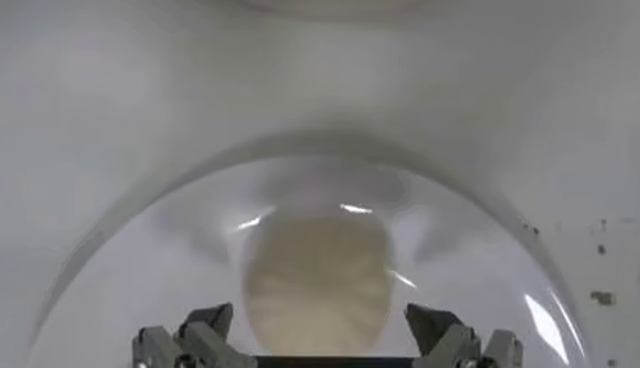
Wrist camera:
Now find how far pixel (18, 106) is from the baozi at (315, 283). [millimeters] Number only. 203
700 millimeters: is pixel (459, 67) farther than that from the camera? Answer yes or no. No
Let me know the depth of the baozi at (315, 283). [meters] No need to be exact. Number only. 0.26
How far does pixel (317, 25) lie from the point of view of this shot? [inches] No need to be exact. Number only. 12
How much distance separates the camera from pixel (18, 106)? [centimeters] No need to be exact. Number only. 27
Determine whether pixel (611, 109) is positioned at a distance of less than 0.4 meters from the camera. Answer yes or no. Yes
